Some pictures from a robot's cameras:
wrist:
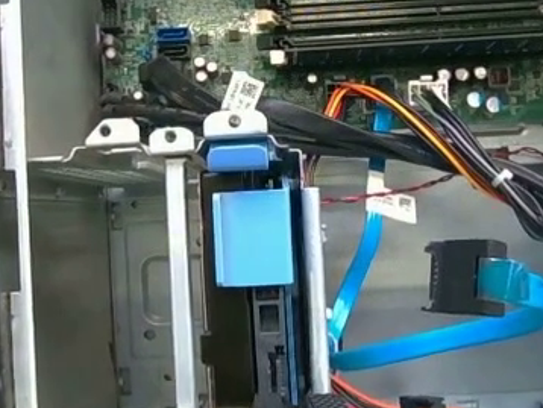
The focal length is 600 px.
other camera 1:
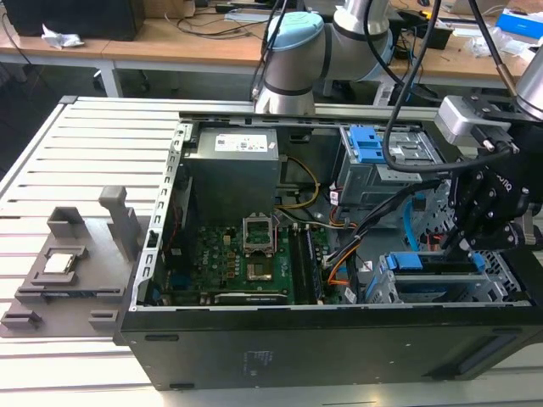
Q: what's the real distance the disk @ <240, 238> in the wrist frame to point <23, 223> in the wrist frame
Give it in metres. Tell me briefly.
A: 0.057 m
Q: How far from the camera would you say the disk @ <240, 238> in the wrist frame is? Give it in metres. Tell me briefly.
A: Somewhere near 0.165 m.
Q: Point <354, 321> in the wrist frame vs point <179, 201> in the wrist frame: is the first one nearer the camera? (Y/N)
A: N.
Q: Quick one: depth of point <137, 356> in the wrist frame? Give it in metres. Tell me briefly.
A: Depth: 0.318 m.
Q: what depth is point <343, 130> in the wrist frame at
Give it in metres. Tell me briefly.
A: I'd say 0.241 m.
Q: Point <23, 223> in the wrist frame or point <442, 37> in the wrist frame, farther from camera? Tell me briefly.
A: Point <442, 37> in the wrist frame is the more distant one.
